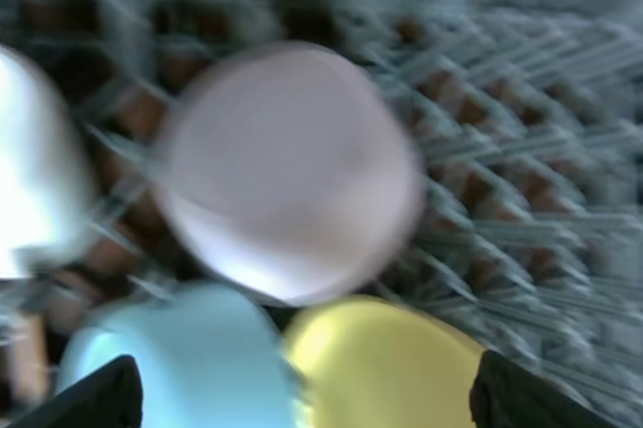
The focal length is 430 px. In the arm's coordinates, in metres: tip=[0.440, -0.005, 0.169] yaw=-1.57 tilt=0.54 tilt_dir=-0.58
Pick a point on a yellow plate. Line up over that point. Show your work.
Yellow plate: pixel (387, 362)
Going straight down, the gripper lands at: (241, 328)
Gap right in the picture ≈ 0.071 m
Gap up in the picture ≈ -0.024 m
Picture right, in the arm's axes = (cos(yaw), sin(yaw)) = (cos(-1.57), sin(-1.57)) = (0.001, -1.000)
Picture up, in the arm's axes = (-sin(yaw), cos(yaw)) = (1.000, 0.001)
Move = gap right · picture right + gap up · picture up = 0.071 · (0.001, -1.000) + (-0.024) · (1.000, 0.001) = (-0.024, -0.071) m
Target = tip + move = (0.440, -0.005) + (-0.024, -0.071) = (0.416, -0.076) m
Distance to move = √((-0.024)² + (-0.071)²) = 0.075 m
Lined up to begin with (within 0.02 m)? 0.075 ≥ 0.02, so no
